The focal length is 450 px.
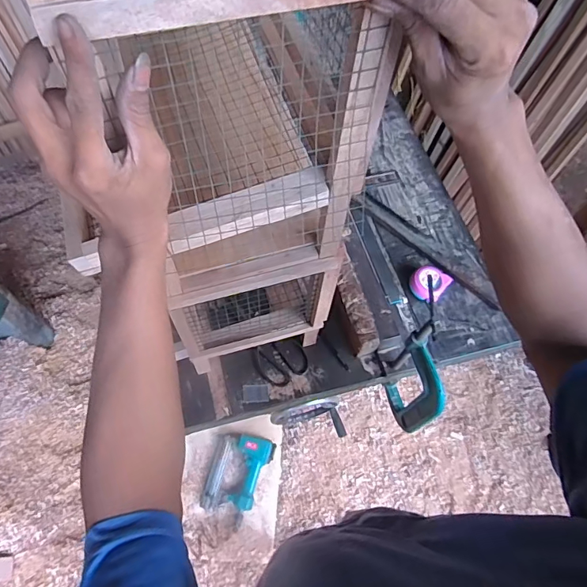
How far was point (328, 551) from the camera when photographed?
1.547 ft

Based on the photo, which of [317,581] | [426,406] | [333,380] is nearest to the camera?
[317,581]

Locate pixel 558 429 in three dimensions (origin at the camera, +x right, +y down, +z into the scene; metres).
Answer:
(0.212, 0.110, 0.371)

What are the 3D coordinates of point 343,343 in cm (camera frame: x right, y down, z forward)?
(9.2, 9.4, 84.6)

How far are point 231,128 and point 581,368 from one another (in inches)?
16.50

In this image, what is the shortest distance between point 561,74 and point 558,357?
1.292 metres

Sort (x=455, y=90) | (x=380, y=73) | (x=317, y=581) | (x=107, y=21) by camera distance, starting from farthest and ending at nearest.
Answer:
(x=317, y=581)
(x=380, y=73)
(x=455, y=90)
(x=107, y=21)

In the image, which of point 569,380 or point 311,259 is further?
point 311,259

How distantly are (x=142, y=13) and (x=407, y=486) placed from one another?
1.476 meters

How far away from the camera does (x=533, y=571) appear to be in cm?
30.5

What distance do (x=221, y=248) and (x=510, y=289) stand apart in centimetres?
31.1

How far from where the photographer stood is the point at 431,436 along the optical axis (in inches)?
58.94

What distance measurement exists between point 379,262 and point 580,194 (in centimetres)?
83.2

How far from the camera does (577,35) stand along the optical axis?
1.274 metres

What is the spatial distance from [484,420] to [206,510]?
0.957 m

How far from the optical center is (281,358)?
82.2cm

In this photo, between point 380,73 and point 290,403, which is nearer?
point 380,73

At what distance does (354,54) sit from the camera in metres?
0.326

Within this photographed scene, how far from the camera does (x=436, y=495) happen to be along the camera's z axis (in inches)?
56.67

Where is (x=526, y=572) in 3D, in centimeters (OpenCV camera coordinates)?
(15.6, 18.8, 30.7)

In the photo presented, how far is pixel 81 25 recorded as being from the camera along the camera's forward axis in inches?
9.19

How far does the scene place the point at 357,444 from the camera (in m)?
1.425

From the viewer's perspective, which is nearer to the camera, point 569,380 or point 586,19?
point 569,380
